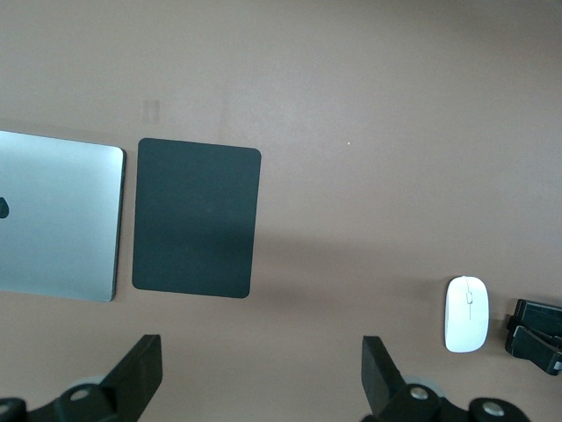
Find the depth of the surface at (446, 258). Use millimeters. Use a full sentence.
The depth of the surface at (446, 258) is 479 millimeters.

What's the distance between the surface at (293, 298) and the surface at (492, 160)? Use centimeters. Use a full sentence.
The surface at (293, 298) and the surface at (492, 160) are 33.4 centimeters apart.

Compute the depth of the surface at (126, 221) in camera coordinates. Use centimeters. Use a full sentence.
The surface at (126, 221) lies at roughly 45.8 centimeters from the camera.

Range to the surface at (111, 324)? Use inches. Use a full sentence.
From where the picture was taken, the surface at (111, 324) is about 18.6 inches away.

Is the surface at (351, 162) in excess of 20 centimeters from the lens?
yes

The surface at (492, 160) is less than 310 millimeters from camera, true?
no

